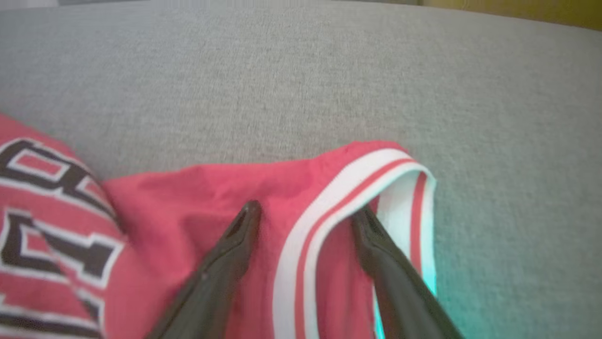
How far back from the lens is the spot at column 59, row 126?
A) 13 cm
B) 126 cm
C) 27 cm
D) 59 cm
A) 13 cm
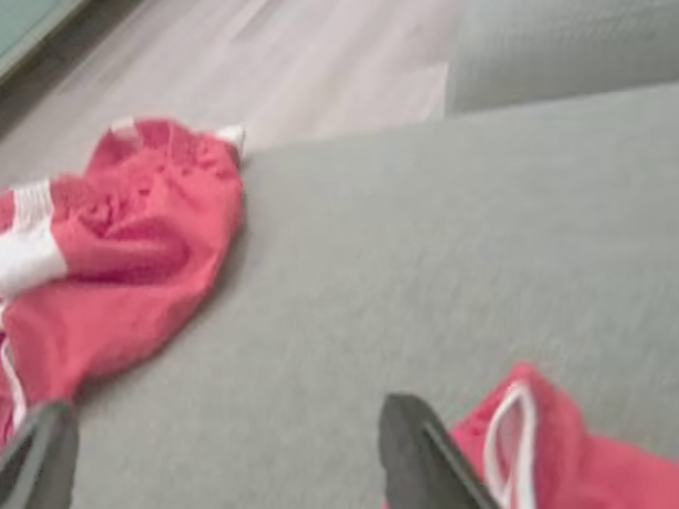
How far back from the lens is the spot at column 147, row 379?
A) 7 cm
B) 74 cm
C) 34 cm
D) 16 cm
C) 34 cm
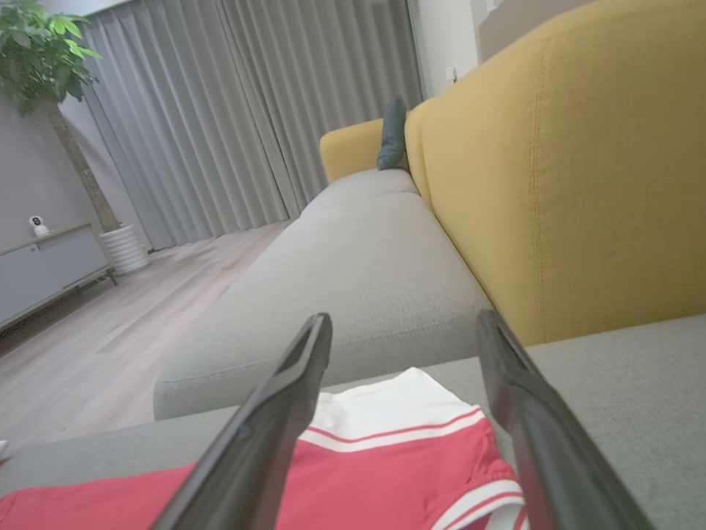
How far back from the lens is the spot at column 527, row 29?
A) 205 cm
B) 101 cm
B) 101 cm
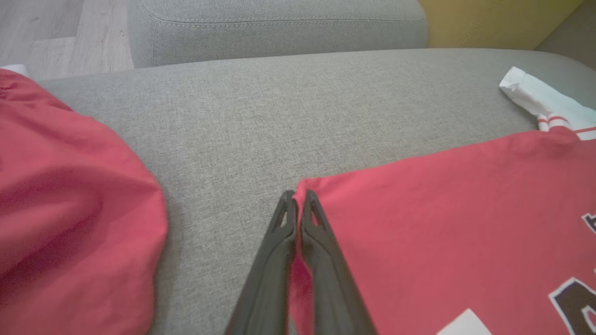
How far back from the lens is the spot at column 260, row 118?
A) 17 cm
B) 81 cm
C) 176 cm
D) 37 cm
A) 17 cm
